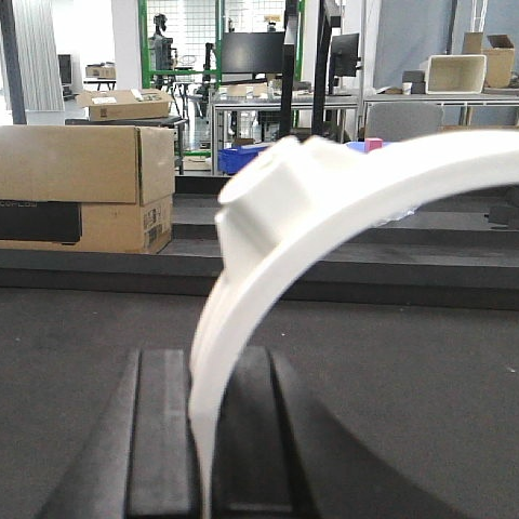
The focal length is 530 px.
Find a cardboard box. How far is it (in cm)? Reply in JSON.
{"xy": [45, 188], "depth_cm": 93.5}
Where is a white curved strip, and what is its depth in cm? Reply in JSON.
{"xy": [303, 199], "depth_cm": 8.3}
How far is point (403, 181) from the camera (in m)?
0.077
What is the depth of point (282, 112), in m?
1.795
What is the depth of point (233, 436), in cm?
8.4
